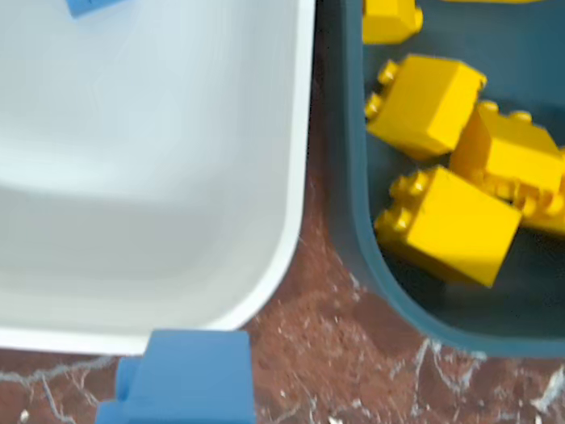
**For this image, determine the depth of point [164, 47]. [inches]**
Around 9.5 inches.

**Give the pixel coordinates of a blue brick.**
[186, 396]

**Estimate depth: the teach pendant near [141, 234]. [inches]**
The camera can't see the teach pendant from here.

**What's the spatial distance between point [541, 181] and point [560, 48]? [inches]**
Best guess: 3.1 inches.

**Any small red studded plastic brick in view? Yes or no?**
no

